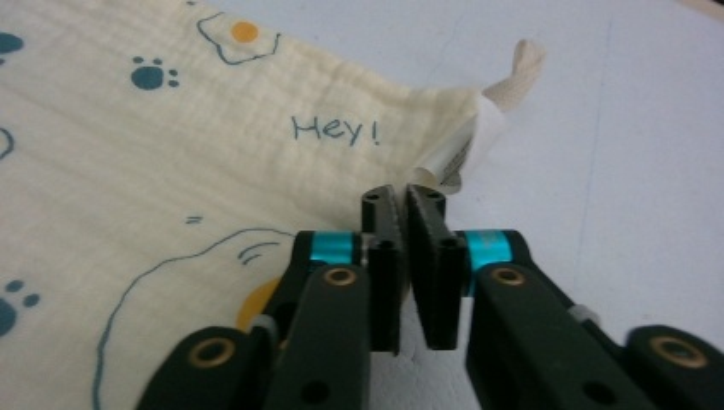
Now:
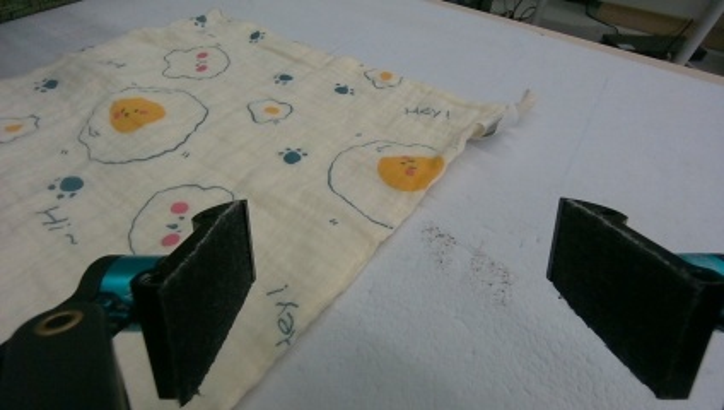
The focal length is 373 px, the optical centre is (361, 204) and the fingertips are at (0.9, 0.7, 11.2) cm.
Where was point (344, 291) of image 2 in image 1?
out of view
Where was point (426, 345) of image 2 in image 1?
out of view
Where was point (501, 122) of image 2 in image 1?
[472, 144]
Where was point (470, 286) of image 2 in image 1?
out of view
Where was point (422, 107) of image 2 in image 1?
[325, 119]
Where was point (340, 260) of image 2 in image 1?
out of view
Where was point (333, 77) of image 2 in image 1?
[127, 39]
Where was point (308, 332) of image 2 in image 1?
out of view
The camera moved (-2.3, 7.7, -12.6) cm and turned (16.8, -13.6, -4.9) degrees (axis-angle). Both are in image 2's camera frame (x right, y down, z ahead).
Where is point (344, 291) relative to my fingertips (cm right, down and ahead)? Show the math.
Match in image 1: out of view, so can't triangulate
Depth by eye ≈ 16.3 cm
Right of the camera = (x - centre x) * depth / focal length = (344 - 361) * 16.3 / 373 = -0.7 cm
Down from the camera = (y - centre y) * depth / focal length = (291 - 204) * 16.3 / 373 = 3.8 cm
From the fingertips = (right, down, depth) - fingertips = (-0.7, 3.8, 16.3) - (0.9, 0.7, 11.2) = (-1.6, 3.1, 5.1) cm
Between the fingers? no
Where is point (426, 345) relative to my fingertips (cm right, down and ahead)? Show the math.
Match in image 1: out of view, so can't triangulate
Depth by eye ≈ 14.7 cm
Right of the camera = (x - centre x) * depth / focal length = (426 - 361) * 14.7 / 373 = 2.6 cm
Down from the camera = (y - centre y) * depth / focal length = (345 - 204) * 14.7 / 373 = 5.6 cm
From the fingertips = (right, down, depth) - fingertips = (2.6, 5.6, 14.7) - (0.9, 0.7, 11.2) = (1.7, 4.9, 3.5) cm
Between the fingers? no
